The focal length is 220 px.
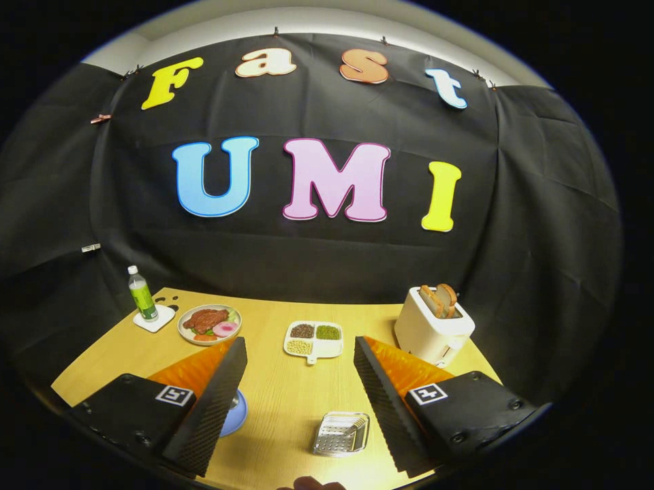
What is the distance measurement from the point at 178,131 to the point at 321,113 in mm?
551

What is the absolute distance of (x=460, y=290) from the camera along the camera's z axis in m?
0.932

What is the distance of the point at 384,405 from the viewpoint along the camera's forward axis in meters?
0.076

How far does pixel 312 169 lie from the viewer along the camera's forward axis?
71.0 cm

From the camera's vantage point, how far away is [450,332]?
35.8cm

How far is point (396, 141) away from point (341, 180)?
27.8 cm

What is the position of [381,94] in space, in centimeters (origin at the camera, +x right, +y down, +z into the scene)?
(23.0, -66.9, 65.9)

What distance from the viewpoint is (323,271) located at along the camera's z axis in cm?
81.4

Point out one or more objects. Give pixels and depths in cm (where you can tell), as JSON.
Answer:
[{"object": "shiny wire cutlery holder", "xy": [341, 434]}, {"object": "blue round plate", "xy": [236, 414], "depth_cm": 27.5}]

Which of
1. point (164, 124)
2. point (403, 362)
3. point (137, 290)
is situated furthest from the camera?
point (164, 124)

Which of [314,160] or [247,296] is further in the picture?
[247,296]

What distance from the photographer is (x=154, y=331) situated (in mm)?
479

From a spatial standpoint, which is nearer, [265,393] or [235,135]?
[265,393]

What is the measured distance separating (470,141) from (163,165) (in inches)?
50.59

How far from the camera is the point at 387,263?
2.728 feet

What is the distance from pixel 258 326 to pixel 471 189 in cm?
102.4

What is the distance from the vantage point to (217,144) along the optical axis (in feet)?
2.135

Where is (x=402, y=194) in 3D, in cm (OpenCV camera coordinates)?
(27.7, -21.3, 76.8)
